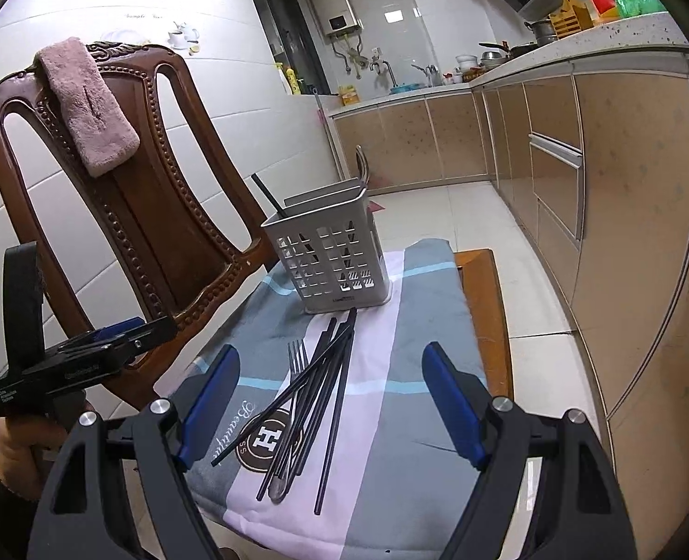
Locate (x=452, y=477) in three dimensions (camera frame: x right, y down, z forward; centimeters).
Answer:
(8.3, 14.9, 16.5)

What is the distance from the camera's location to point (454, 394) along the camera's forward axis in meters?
0.087

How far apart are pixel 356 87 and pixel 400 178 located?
1042 mm

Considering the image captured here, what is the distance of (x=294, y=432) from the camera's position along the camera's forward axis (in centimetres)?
25.3

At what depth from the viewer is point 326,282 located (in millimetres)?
405

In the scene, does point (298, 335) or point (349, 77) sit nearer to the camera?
point (298, 335)

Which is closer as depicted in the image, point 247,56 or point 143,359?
point 143,359

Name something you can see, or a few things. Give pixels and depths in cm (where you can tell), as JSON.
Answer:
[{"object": "grey slotted utensil caddy", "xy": [333, 260], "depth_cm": 38.0}, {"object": "pink towel", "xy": [88, 102]}, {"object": "cloth-covered chair seat", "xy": [407, 389], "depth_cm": 26.2}, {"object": "silver fork", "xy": [297, 362], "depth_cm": 35.6}]

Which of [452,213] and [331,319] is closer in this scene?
[331,319]

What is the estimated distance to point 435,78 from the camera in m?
1.775

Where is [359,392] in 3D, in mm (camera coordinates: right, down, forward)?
(16, 118, 282)

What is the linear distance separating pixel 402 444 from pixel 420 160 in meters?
2.214

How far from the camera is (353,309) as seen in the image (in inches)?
15.93

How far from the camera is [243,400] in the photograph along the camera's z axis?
12.55 inches

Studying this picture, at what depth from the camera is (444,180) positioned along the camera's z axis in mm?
2091

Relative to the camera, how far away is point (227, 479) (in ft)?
0.725

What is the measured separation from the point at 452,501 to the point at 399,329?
0.218 meters

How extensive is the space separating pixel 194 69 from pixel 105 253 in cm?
80.6
